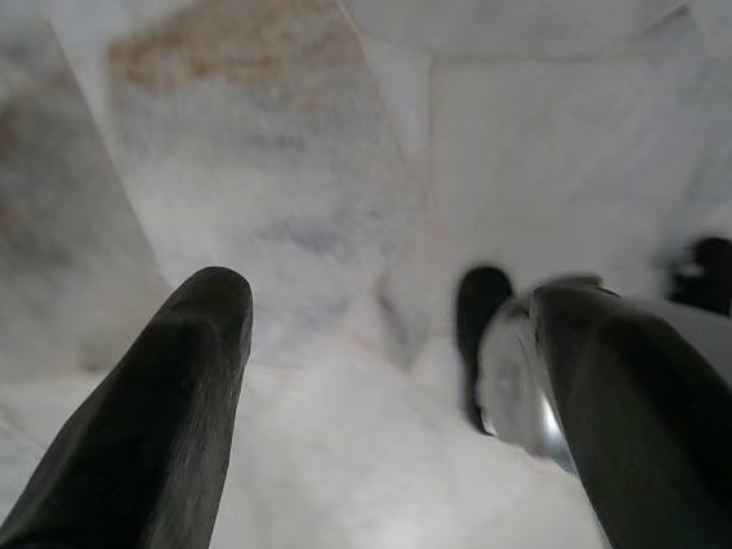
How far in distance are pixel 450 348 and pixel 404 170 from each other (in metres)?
0.21

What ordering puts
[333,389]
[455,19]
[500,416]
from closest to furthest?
[500,416]
[455,19]
[333,389]

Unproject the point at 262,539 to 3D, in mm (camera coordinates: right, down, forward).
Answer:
(-131, 335, 663)

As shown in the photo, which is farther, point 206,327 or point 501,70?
point 501,70

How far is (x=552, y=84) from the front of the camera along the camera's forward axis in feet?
1.87

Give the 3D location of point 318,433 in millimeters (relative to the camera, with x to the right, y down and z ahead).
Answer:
(-57, 192, 633)

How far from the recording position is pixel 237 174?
0.59 metres

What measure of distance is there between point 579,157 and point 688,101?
0.13 metres

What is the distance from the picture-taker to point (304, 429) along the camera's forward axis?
63.3cm

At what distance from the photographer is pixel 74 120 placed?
0.59 meters

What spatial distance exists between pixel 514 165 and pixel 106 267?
485 mm

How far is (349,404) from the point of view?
62.5 centimetres

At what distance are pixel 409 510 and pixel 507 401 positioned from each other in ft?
1.39

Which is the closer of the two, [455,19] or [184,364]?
[184,364]

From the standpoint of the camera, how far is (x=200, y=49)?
57.6 centimetres

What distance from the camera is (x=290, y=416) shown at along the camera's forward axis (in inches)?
24.82

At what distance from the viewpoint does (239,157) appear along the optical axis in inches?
23.19

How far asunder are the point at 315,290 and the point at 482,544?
0.38m

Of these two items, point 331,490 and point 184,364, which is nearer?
point 184,364

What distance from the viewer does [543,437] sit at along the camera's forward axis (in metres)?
0.25

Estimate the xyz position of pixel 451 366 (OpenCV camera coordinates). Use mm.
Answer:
(99, 108, 616)

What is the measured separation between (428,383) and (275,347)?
18.4 cm

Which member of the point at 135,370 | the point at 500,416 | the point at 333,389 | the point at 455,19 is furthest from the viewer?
the point at 333,389
